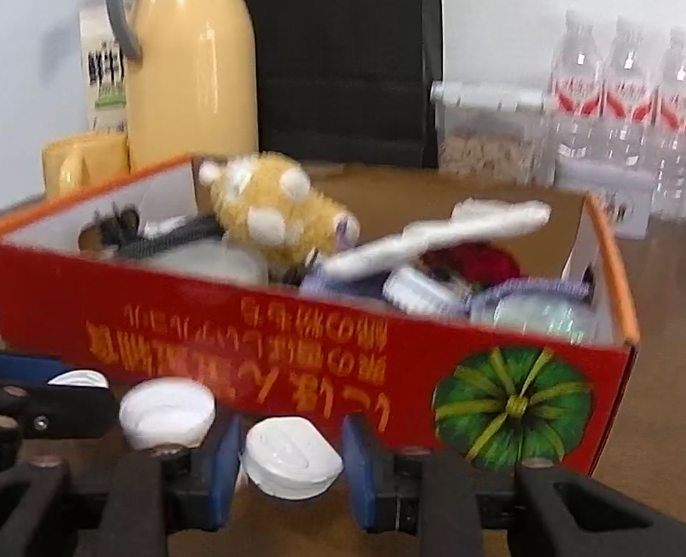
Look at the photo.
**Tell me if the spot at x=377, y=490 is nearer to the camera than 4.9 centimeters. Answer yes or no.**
No

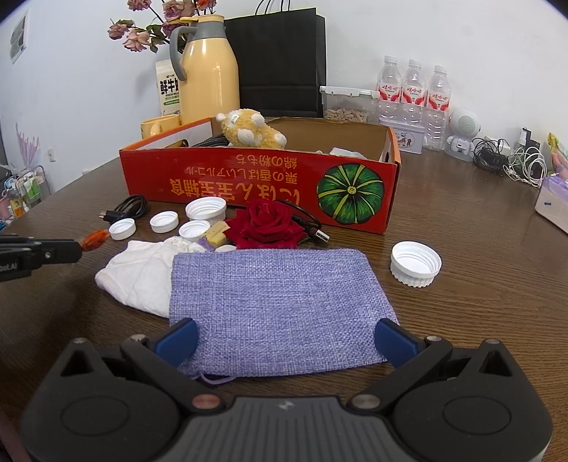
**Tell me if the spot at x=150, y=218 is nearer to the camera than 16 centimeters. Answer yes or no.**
No

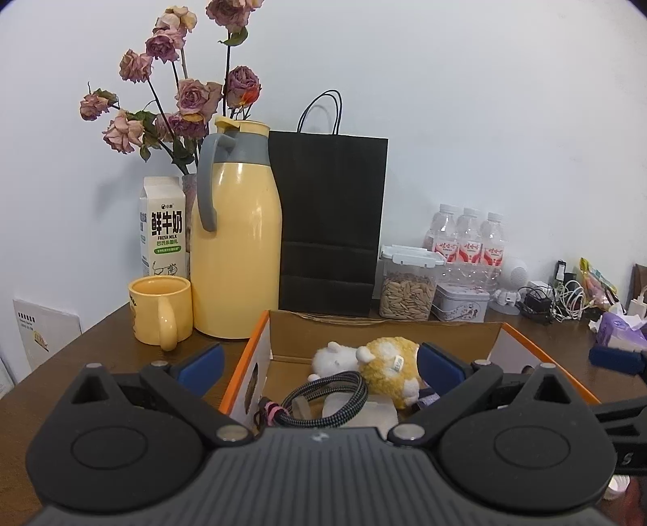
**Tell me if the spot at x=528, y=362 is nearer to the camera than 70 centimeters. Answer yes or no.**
Yes

